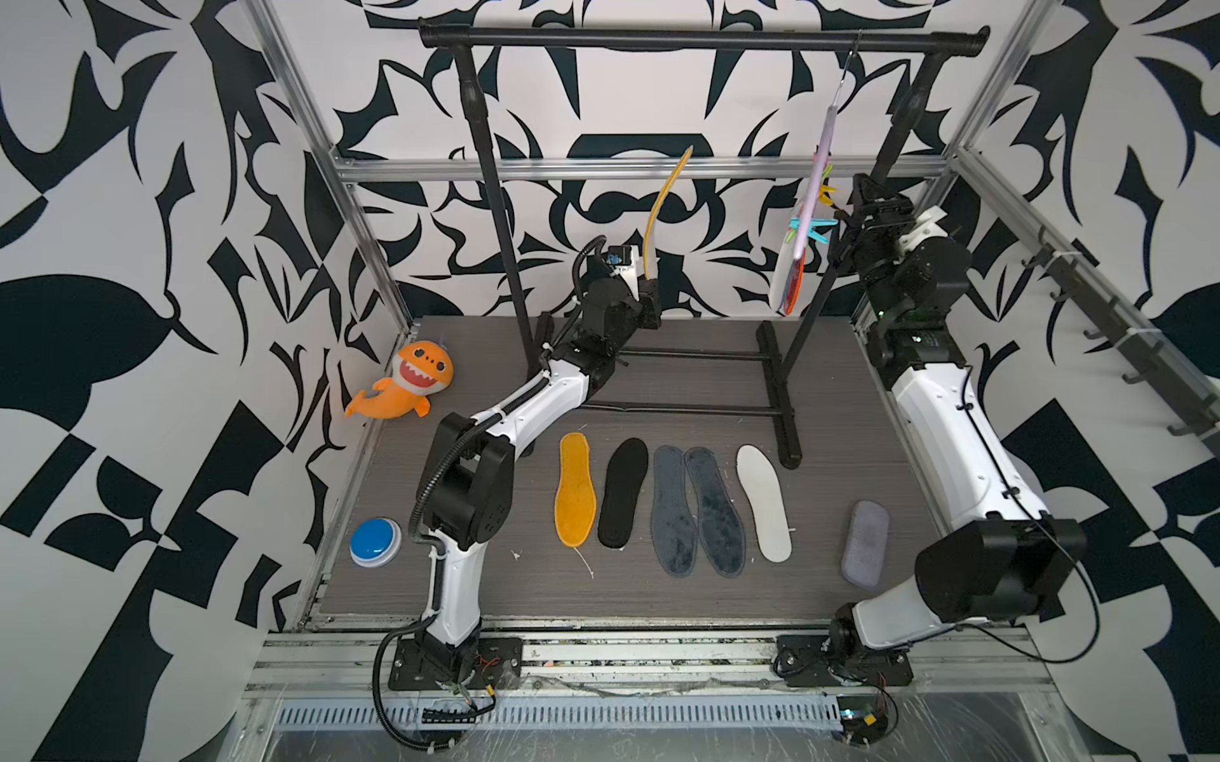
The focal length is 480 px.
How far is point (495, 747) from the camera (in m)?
0.69
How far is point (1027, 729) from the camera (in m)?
0.71
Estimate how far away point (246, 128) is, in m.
0.74
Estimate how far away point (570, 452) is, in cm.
98.6
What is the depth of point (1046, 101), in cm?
77.0
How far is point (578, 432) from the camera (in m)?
1.03
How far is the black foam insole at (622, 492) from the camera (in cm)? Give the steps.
Real size ~ 23.5 cm
Opposite edges: (613, 549), (632, 435)
Apparent size = sqrt((632 - 613)**2 + (549 - 435)**2) = 116 px
Distance = focal length * real size / apparent size = 480 * 23.5 / 116 = 97.2 cm
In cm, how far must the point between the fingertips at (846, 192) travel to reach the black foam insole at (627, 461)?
60.6
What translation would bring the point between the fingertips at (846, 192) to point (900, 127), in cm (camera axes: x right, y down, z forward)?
5.0, -7.0, -4.3
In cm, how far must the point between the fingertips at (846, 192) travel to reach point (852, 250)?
10.4
